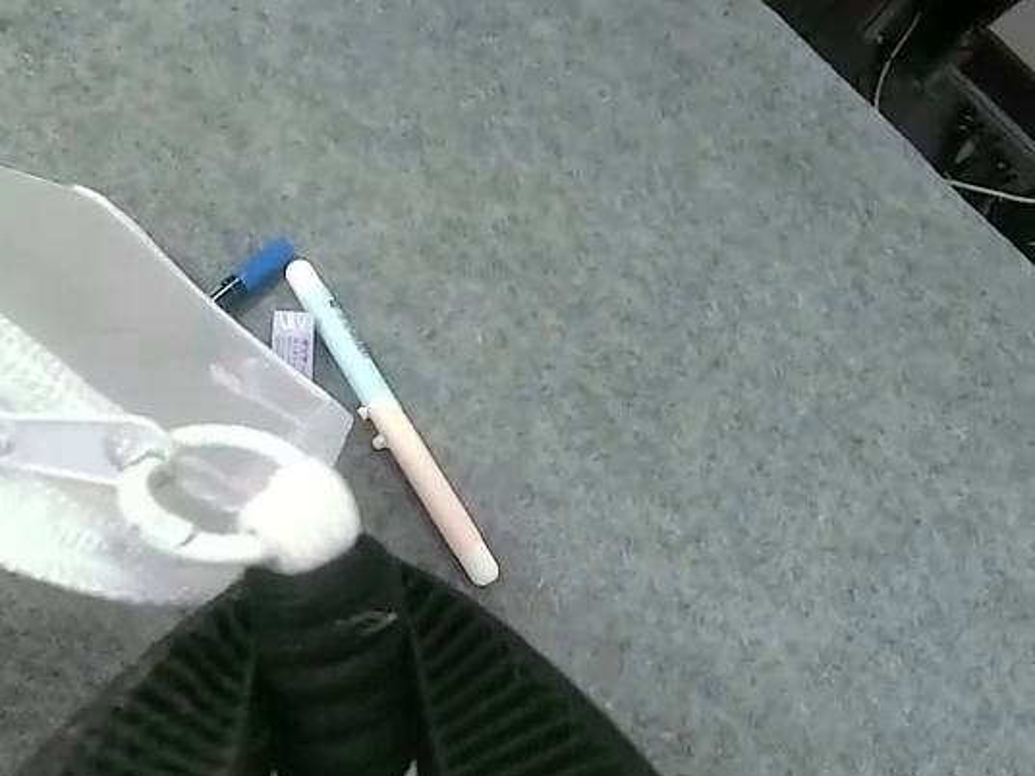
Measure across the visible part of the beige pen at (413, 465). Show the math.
Actual size ≈ 14.1 cm
Edges: (288, 264), (487, 584)
Size in pixels = √((487 − 288)² + (584 − 264)²) = 377 px
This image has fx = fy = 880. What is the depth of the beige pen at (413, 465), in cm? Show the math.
Distance from the camera = focal length × actual size / size in pixels = 880 × 14.1 / 377 = 32.9 cm
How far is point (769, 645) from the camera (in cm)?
34.9
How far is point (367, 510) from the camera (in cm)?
32.5
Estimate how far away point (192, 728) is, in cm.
9.4
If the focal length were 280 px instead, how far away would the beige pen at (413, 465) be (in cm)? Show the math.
Distance from the camera = focal length × actual size / size in pixels = 280 × 14.1 / 377 = 10.5 cm
